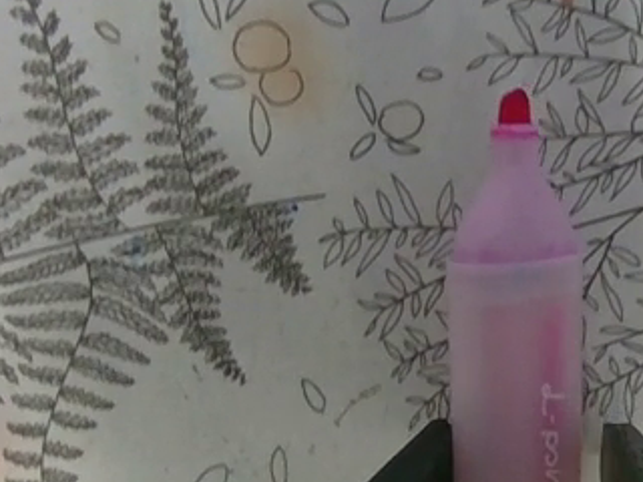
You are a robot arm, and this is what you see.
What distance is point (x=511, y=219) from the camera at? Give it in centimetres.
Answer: Approximately 13.0 centimetres.
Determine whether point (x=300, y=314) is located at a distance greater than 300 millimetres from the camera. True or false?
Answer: false
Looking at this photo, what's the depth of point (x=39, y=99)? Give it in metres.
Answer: The depth is 0.153 metres.
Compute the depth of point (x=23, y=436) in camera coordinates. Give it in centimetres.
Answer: I'd estimate 16.1 centimetres.
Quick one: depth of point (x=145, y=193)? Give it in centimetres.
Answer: About 15.2 centimetres from the camera.
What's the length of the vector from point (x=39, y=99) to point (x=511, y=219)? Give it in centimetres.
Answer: roughly 7.7 centimetres
